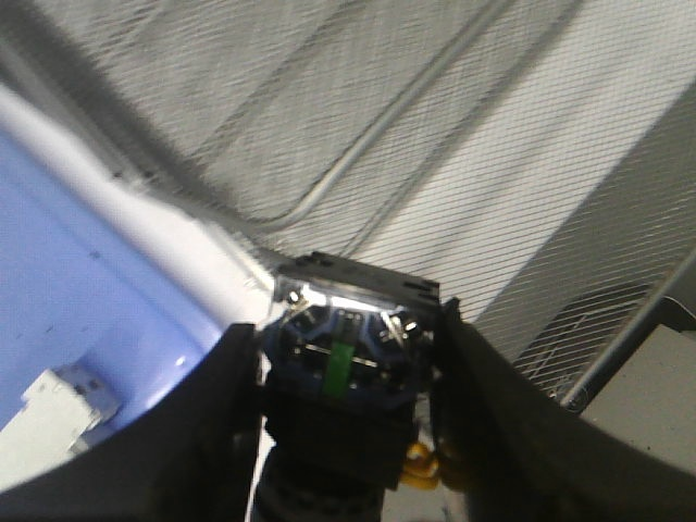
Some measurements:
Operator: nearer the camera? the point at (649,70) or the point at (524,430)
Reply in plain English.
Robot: Of the point at (649,70) and the point at (524,430), nearest the camera position is the point at (524,430).
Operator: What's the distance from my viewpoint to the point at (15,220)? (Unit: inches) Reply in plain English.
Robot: Along the camera's viewing axis, the point at (15,220) is 14.6 inches out.
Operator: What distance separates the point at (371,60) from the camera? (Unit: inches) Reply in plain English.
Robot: The range from the camera to the point at (371,60) is 14.7 inches.
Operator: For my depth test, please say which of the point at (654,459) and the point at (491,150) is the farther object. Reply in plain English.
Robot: Comparing the point at (491,150) and the point at (654,459), the more distant object is the point at (491,150).
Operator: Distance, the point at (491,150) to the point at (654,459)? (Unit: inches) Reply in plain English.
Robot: The 3D distance between the point at (491,150) and the point at (654,459) comes to 12.4 inches.
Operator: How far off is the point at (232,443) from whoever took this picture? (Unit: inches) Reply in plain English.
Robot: In camera coordinates, the point at (232,443) has a depth of 3.5 inches.
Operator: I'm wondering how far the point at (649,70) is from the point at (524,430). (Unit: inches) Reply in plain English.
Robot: The actual distance between the point at (524,430) and the point at (649,70) is close to 14.5 inches.
